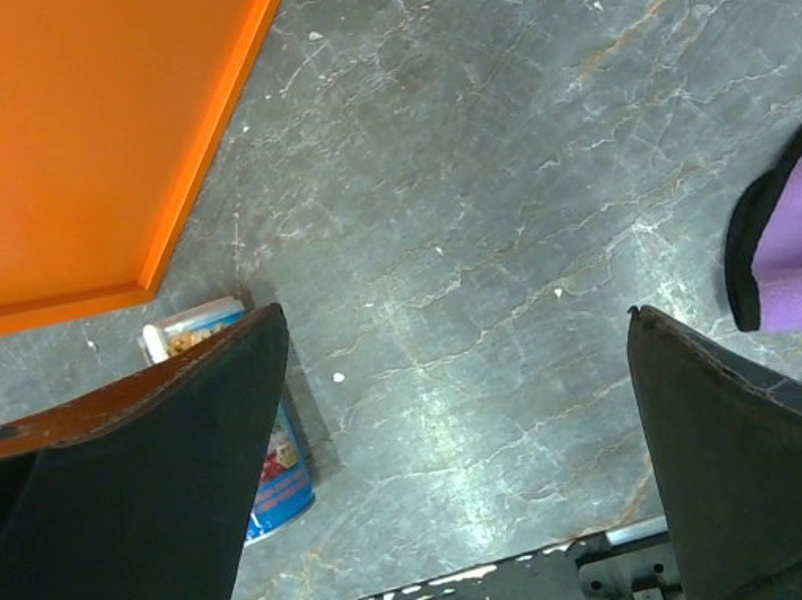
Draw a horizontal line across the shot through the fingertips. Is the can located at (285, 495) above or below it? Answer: below
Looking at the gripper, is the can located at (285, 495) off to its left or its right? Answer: left
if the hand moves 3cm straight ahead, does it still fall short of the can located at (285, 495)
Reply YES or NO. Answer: YES
